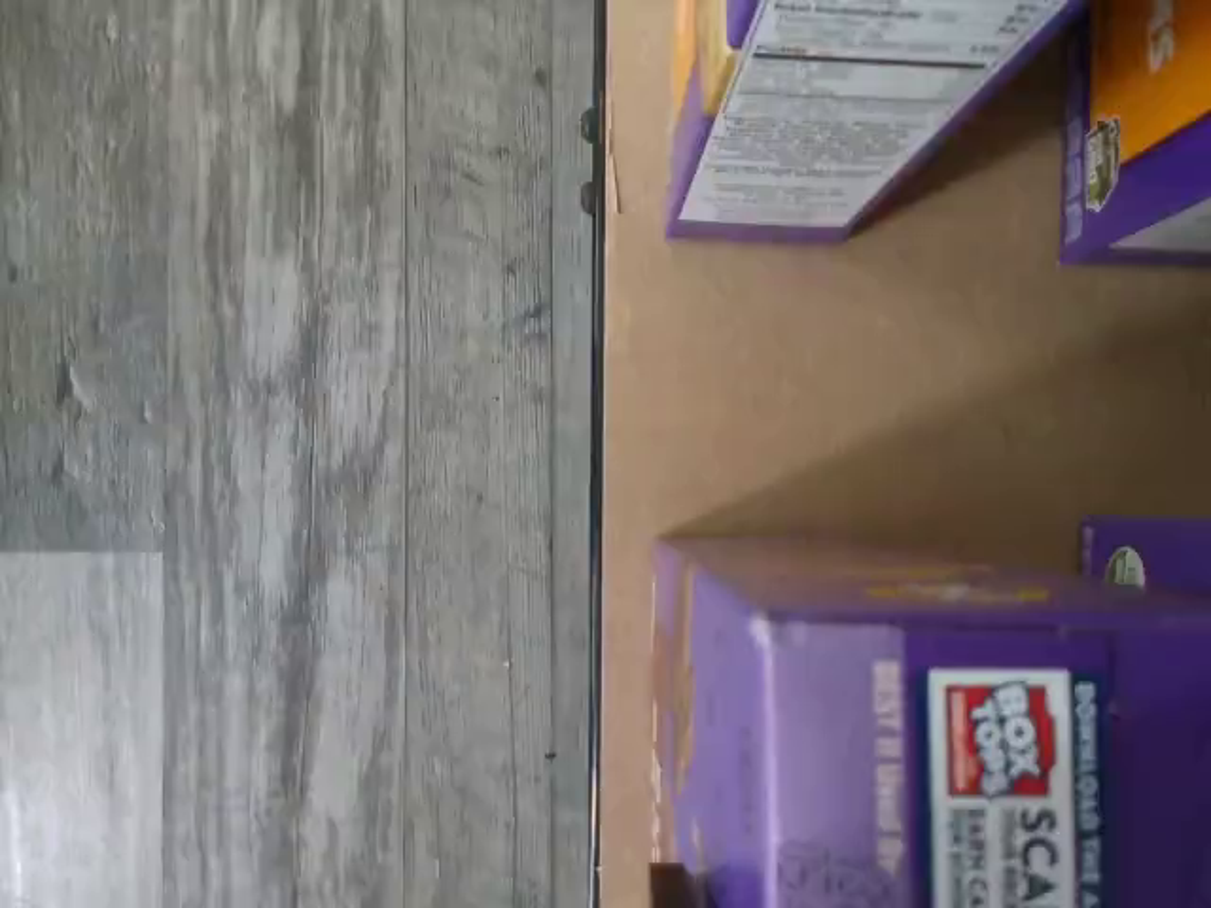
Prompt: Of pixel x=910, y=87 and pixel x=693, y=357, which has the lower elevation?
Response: Pixel x=693, y=357.

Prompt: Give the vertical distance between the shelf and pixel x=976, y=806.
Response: Around 196 millimetres.

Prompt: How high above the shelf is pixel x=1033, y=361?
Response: Around 0 millimetres.

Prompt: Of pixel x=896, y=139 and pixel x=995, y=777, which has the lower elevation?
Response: Pixel x=896, y=139.

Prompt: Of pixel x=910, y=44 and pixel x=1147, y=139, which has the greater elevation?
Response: Pixel x=910, y=44.

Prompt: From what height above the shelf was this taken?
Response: Around 304 millimetres.

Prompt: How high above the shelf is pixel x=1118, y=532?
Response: Around 23 millimetres.

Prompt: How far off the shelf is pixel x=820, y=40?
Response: Around 135 millimetres.

